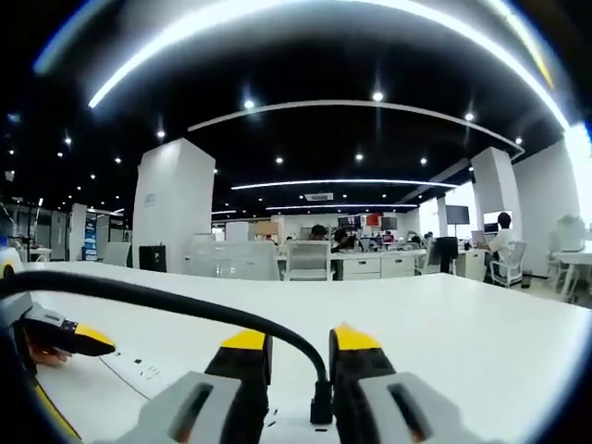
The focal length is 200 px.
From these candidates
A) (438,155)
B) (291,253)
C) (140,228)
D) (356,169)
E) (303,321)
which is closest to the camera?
(303,321)

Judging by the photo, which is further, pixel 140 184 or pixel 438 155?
pixel 438 155

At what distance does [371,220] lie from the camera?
15.403 ft

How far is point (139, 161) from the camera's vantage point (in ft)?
9.228

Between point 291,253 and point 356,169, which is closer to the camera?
point 291,253

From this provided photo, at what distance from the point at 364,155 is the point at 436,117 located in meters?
1.822

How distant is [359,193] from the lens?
15.077ft

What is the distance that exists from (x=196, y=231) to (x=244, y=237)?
112.7 centimetres

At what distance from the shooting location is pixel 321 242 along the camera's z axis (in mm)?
1891

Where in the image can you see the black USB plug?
(321, 407)

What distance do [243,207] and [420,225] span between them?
4.763m

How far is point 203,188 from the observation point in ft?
9.383

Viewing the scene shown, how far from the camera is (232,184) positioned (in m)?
4.706

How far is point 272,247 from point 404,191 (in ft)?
15.387

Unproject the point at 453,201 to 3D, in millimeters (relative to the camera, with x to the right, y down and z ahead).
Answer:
(4642, -993, 4443)

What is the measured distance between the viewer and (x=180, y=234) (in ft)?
7.678

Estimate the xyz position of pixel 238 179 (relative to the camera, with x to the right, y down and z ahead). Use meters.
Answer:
(-1.567, -1.404, 4.742)

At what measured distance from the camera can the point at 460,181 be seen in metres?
4.025
